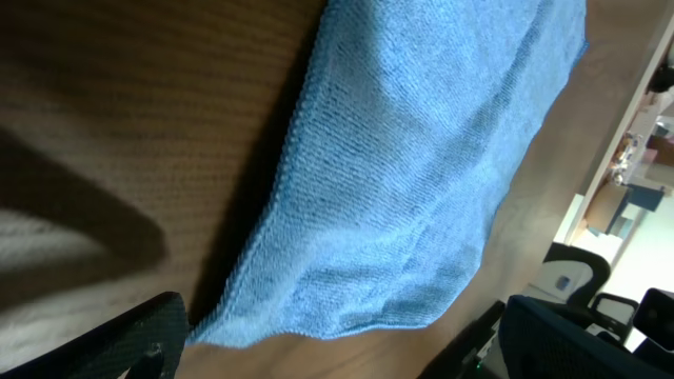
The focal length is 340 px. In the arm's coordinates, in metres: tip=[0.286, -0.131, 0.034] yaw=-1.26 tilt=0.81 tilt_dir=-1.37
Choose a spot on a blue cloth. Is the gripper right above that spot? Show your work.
Blue cloth: pixel (438, 74)
Going straight down, the gripper lands at: (254, 246)
Offset right in the picture ≈ 0.117 m
Offset up in the picture ≈ 0.040 m
Picture right, in the arm's axes = (cos(yaw), sin(yaw)) = (cos(-1.26), sin(-1.26)) = (0.306, -0.952)
Picture up, in the arm's axes = (-sin(yaw), cos(yaw)) = (0.952, 0.306)
Move = offset right × picture right + offset up × picture up = 0.117 × (0.306, -0.952) + 0.040 × (0.952, 0.306) = (0.074, -0.099) m
New position = tip + move = (0.286, -0.131) + (0.074, -0.099) = (0.360, -0.230) m
Length of the move = √(0.074² + (-0.099)²) = 0.124 m
Lined up (within 0.02 m)? 0.124 ≥ 0.02, so no
